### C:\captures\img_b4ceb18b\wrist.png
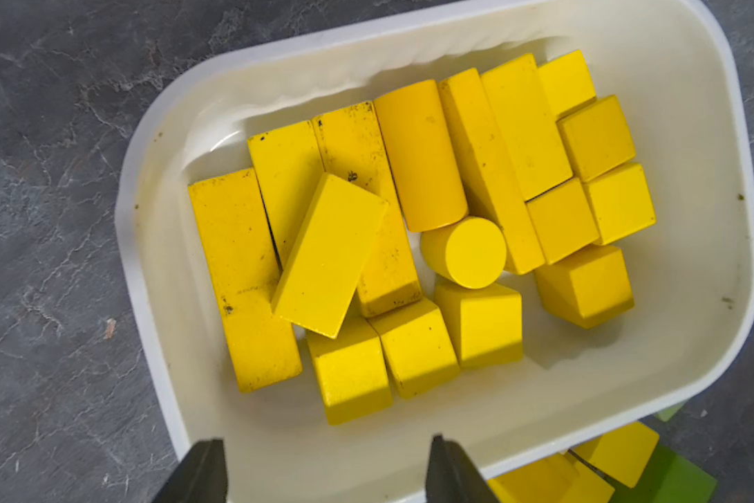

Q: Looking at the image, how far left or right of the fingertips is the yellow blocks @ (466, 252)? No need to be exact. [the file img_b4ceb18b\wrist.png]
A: Best guess: 64 mm to the right.
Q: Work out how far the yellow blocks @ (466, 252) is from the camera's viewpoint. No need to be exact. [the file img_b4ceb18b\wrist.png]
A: Depth: 205 mm.
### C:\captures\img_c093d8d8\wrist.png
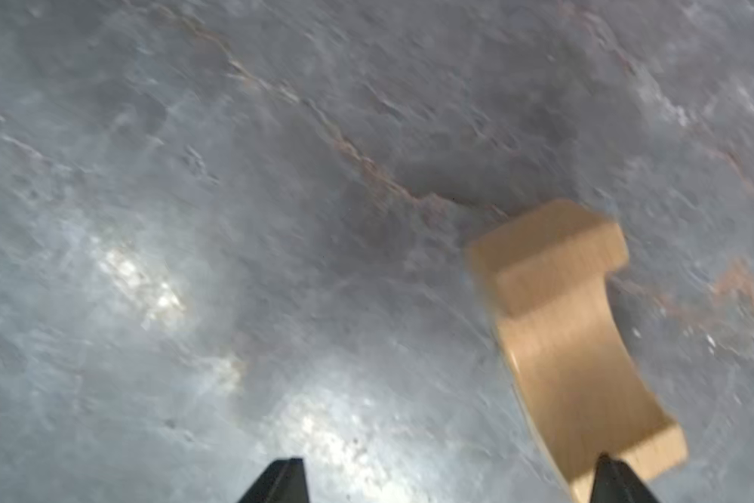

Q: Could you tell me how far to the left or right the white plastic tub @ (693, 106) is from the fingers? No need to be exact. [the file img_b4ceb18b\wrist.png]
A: That's 160 mm to the right.
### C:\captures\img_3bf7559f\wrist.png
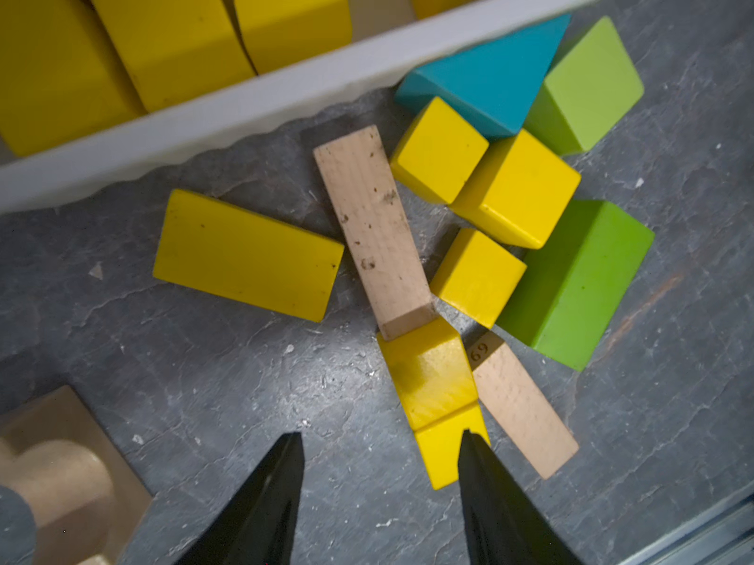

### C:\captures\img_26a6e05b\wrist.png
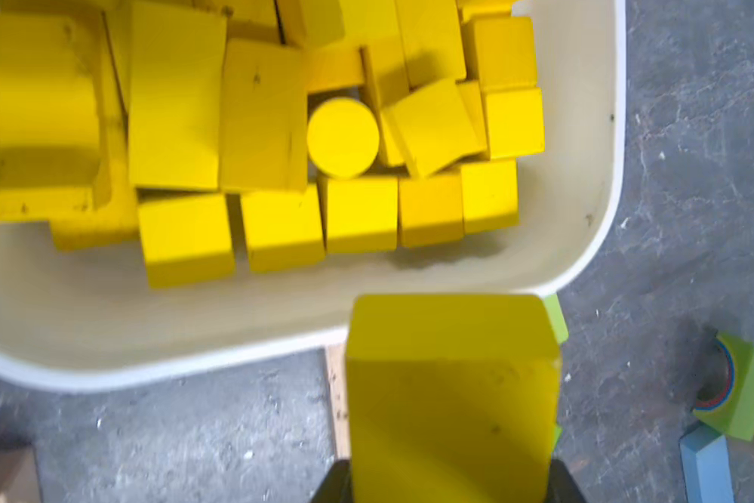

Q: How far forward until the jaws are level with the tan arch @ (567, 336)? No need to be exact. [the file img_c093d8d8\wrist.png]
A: It's 39 mm.
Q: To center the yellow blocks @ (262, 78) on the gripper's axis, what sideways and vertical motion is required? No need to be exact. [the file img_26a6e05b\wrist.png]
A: I'd say 67 mm to the left and 42 mm up.
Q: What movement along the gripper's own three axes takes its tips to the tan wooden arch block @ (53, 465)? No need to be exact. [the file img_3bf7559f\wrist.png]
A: The tan wooden arch block @ (53, 465) is 121 mm to the left, 24 mm down and 12 mm forward.
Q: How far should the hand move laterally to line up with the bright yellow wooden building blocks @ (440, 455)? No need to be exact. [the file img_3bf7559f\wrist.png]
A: Just about 25 mm to the right.
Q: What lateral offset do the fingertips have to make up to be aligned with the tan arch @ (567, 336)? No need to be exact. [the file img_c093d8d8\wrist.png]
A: 32 mm to the right, more or less.
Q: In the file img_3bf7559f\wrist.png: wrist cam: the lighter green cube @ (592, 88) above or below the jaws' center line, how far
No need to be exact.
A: Nudge it 93 mm up.
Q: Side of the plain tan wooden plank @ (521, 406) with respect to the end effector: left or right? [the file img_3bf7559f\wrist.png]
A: The plain tan wooden plank @ (521, 406)? right.
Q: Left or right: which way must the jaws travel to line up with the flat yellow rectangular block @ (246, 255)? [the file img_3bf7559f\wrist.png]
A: Left, I think.
